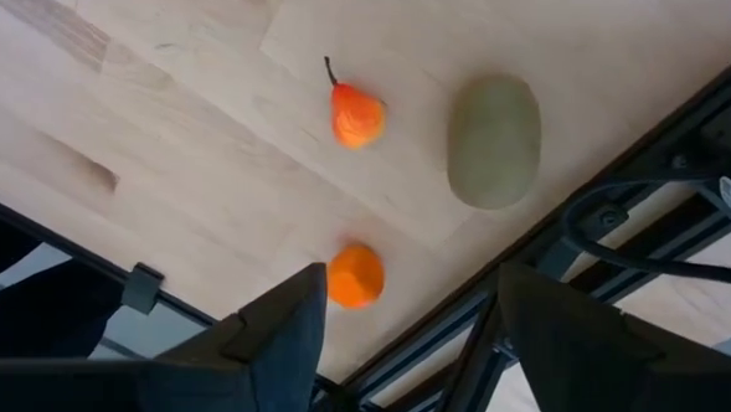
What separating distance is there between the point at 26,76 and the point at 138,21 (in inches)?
3.87

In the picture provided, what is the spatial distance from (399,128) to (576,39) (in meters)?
0.105

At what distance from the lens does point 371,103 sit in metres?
0.223

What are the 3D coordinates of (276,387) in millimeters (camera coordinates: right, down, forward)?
(-15, 31, 67)

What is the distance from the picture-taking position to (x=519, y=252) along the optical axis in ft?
0.871

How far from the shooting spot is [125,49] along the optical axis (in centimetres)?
24.7

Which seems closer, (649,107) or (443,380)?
(649,107)

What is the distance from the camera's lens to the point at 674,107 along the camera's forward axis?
0.705 ft

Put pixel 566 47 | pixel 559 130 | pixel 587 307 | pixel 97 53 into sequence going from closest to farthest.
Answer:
pixel 587 307, pixel 566 47, pixel 559 130, pixel 97 53

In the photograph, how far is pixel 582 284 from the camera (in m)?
0.271

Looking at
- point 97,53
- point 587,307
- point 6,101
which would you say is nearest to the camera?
point 587,307

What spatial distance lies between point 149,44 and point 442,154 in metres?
0.190

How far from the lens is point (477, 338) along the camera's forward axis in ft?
0.819

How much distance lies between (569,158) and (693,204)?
80 millimetres

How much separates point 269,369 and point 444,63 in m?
0.198

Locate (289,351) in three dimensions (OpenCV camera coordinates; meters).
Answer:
(-0.014, 0.027, 0.074)

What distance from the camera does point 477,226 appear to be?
0.898 feet

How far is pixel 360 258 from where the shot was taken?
0.281 m

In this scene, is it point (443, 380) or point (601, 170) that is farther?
point (443, 380)

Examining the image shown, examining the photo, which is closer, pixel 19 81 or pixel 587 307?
pixel 587 307

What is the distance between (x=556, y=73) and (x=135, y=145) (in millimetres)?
274

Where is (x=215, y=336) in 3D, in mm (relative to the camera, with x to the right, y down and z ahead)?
(-24, 21, 65)

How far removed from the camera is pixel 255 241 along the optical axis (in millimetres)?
312
